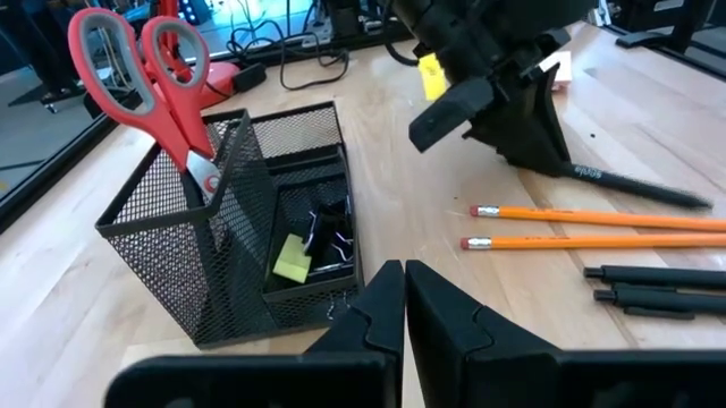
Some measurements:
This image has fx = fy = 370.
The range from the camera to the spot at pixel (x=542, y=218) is 248 millimetres.
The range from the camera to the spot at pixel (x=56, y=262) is 304 millimetres.
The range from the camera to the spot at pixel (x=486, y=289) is 214 millimetres.
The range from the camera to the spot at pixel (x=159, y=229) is 161 millimetres.
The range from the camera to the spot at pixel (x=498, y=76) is 254 millimetres.
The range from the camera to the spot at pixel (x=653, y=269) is 197 millimetres.
